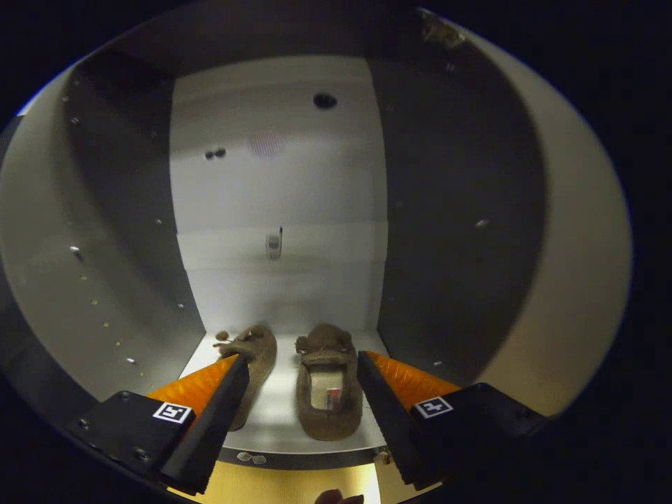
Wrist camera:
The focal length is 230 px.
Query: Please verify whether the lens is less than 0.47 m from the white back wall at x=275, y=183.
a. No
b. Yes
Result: b. Yes
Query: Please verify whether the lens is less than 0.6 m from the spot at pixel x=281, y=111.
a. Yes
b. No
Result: a. Yes
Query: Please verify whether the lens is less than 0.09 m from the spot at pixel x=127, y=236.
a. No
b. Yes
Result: a. No
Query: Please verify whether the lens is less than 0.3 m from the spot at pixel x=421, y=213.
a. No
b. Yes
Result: b. Yes
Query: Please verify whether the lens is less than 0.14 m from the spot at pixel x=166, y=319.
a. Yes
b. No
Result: b. No
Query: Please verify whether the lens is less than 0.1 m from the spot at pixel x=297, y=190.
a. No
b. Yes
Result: a. No
